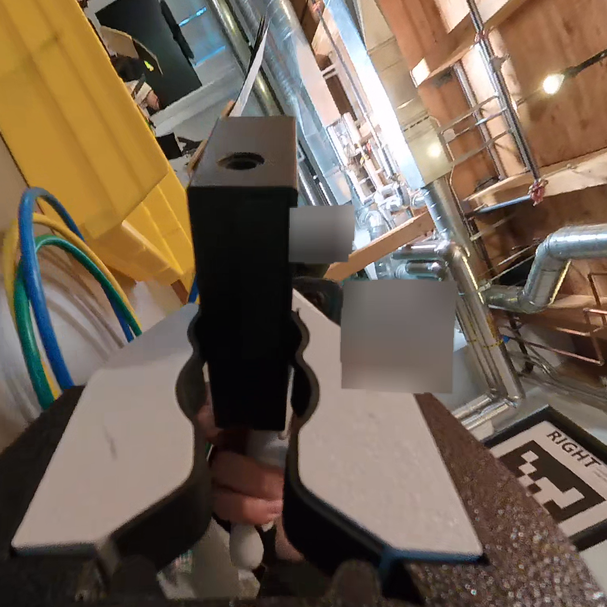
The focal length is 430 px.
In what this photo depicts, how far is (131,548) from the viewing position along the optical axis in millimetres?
58

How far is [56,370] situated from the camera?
0.551 feet

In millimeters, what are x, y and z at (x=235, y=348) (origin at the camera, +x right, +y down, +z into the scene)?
(-20, 13, 115)

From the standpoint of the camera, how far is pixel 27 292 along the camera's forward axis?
176 millimetres

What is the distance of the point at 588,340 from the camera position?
156.35 inches

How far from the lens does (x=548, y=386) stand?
4.364 meters

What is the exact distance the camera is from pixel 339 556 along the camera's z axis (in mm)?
66

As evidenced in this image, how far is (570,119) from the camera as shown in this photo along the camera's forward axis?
11.505ft

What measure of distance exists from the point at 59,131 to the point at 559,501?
0.834m

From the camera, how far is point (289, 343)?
0.119 meters

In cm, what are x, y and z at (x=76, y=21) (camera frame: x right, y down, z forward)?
(-17.4, -20.8, 32.0)

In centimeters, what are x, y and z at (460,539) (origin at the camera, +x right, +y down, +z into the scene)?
(2.3, 3.6, 6.4)

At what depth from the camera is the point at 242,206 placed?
0.096 meters
